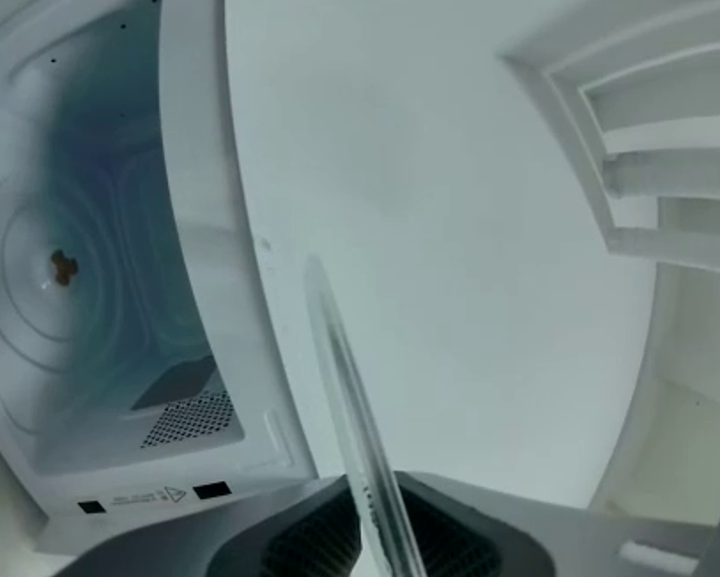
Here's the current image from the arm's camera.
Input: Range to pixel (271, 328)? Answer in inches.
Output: Around 4.7 inches.
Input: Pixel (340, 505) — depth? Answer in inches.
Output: Around 3.1 inches.
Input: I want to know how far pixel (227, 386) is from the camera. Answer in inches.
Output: Around 4.6 inches.
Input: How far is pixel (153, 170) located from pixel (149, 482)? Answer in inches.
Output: Around 14.3 inches.
